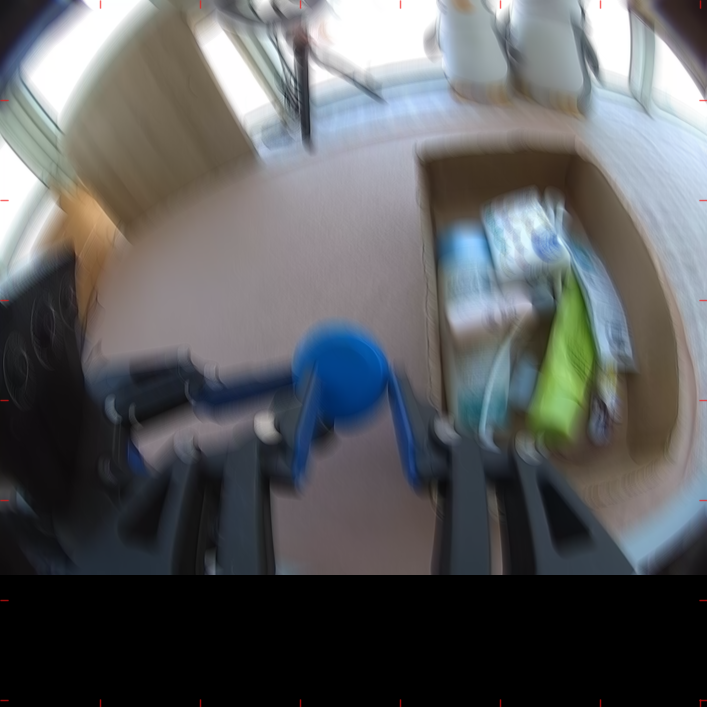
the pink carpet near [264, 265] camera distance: 12 inches
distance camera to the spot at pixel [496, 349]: 6 inches
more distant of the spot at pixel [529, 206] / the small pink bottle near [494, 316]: The spot at pixel [529, 206]
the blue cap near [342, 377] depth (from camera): 5 inches
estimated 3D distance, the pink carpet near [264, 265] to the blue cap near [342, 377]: 9 inches
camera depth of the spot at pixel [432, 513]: 6 inches
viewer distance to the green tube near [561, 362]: 5 inches
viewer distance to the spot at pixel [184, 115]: 14 inches
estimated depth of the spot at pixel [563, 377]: 4 inches
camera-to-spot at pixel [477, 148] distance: 7 inches
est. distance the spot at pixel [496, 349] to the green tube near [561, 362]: 2 inches
